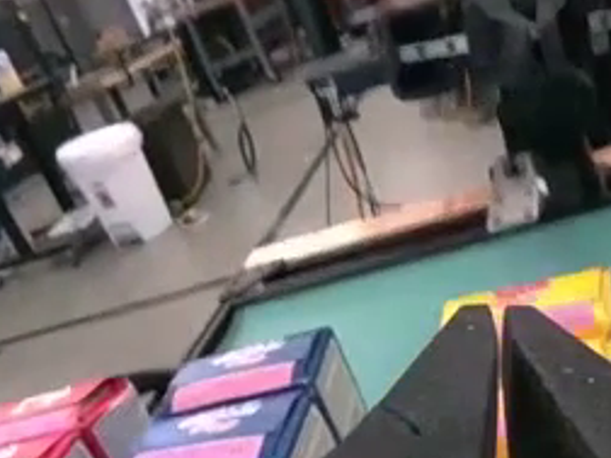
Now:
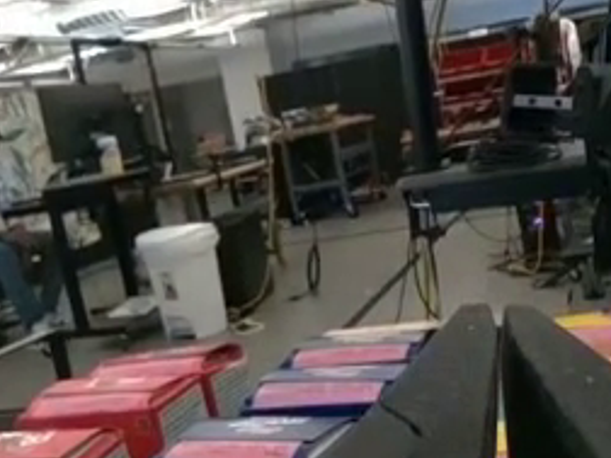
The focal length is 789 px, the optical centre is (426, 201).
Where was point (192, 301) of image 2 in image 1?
[131, 205]
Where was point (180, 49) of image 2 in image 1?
out of view
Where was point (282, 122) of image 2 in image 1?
out of view
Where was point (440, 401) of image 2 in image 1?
on the gripper
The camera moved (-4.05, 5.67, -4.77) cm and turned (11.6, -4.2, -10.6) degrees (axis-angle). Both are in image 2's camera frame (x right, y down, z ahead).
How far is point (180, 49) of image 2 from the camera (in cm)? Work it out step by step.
Same point in image 1: out of view, so can't triangulate
Depth by eye ≈ 504.2 cm
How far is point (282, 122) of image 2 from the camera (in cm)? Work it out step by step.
Same point in image 1: out of view, so can't triangulate
Depth by eye ≈ 508.9 cm
